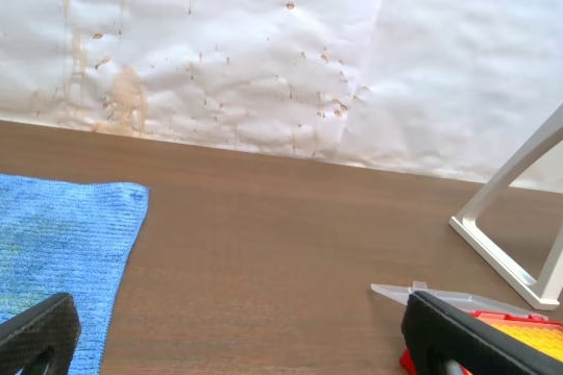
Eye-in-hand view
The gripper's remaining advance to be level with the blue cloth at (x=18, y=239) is 20 cm.
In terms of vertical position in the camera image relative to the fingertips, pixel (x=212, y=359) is further down.
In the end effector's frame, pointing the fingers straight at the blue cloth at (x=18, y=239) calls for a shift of 23 cm left and 12 cm down.
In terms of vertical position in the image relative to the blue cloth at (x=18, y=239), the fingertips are further down.
